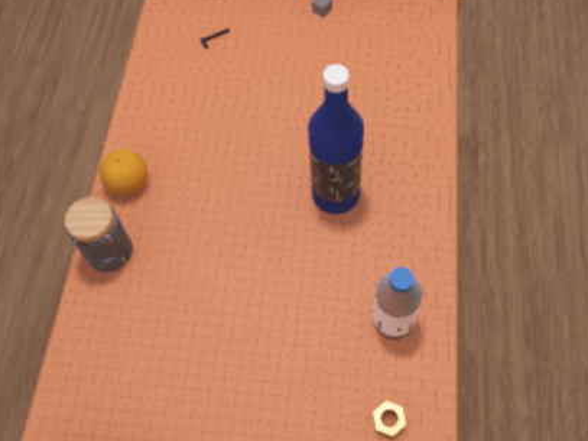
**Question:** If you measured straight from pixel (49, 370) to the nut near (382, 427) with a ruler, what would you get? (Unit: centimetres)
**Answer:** Roughly 46.1 cm.

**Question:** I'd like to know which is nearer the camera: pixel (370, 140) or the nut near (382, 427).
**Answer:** The nut near (382, 427).

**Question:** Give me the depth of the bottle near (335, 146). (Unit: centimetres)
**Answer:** Roughly 98.1 cm.

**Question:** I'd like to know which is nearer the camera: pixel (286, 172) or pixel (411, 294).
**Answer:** Pixel (411, 294).

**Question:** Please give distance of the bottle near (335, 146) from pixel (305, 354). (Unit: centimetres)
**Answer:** Roughly 29.6 cm.

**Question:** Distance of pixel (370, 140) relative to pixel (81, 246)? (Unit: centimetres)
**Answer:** Roughly 47.4 cm.

